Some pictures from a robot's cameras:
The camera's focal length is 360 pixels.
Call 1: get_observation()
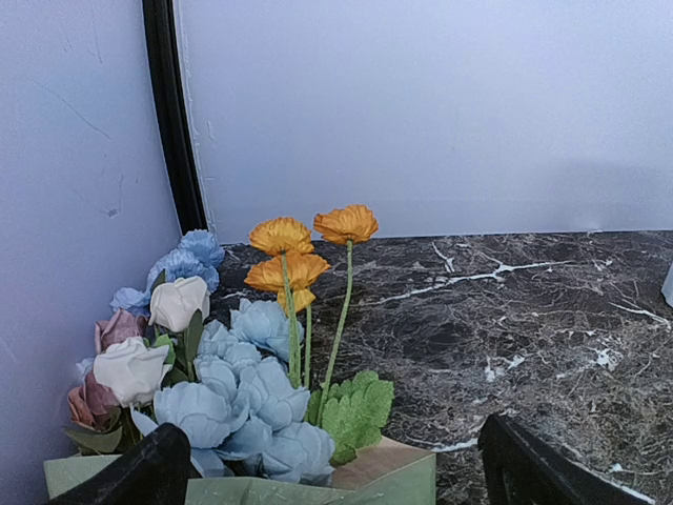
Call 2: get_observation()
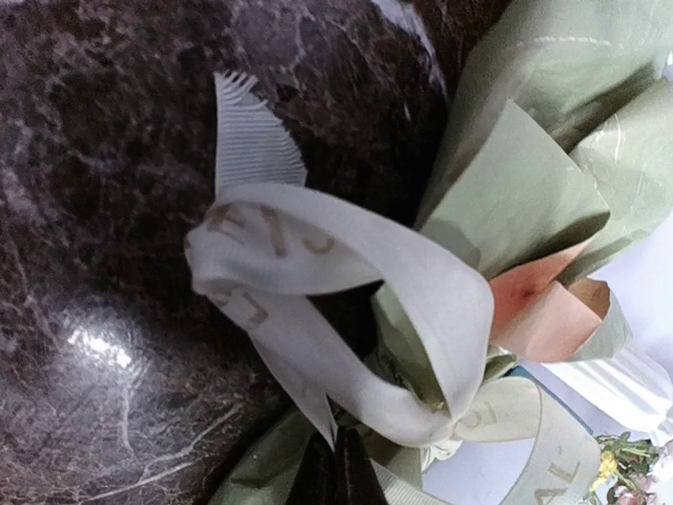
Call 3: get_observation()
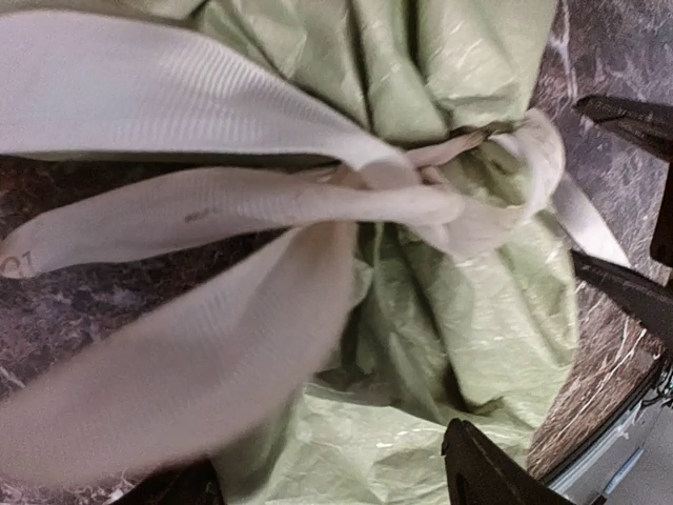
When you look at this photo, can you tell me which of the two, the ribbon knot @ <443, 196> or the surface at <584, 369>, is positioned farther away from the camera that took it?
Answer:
the surface at <584, 369>
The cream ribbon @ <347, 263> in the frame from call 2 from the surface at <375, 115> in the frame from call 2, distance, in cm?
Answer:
around 4.1 cm
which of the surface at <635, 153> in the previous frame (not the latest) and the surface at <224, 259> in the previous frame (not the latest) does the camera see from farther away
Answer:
the surface at <635, 153> in the previous frame (not the latest)
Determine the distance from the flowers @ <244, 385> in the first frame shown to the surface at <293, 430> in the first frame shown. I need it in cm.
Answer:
around 3.7 cm
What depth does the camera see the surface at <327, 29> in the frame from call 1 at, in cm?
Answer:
around 36.9 cm
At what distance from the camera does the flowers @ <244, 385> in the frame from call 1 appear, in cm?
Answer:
around 18.9 cm
